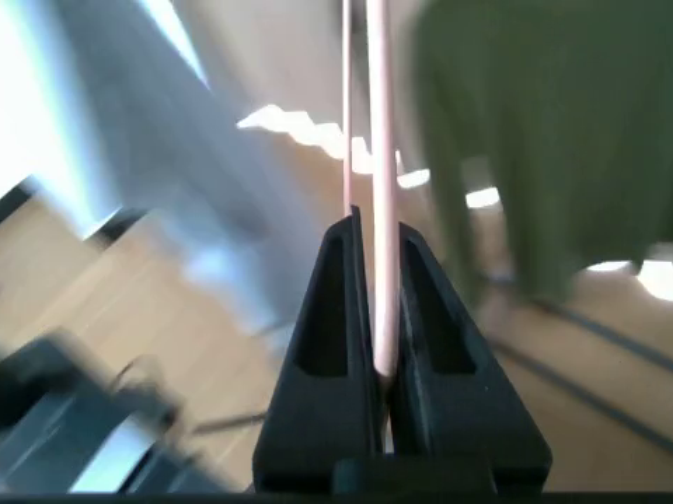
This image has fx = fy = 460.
From this vantage point, how far off is the surface at 637,345? Use a full sentence.
Answer: The surface at 637,345 is at a depth of 39.7 in.
What depth does the camera see the surface at 473,118 at? Use a full sentence.
Answer: Looking through the camera, the surface at 473,118 is about 20.4 in away.
Which is the far one, the surface at 571,436 or the surface at 443,62? Use a full sentence.
Answer: Of the surface at 571,436 and the surface at 443,62, the more remote from the camera is the surface at 571,436.
Is the surface at 523,235 in excess of 40 in from the lens? Write 1 for yes and 0 for no.
Answer: 0
How far does the camera sit from the surface at 581,406? Use a full sentence.
Answer: The surface at 581,406 is at a depth of 39.0 in.
What's the 3D distance the surface at 523,235 to the surface at 581,406? Use a full sentence.
Answer: Measured point to point, the surface at 523,235 and the surface at 581,406 are 23.5 in apart.
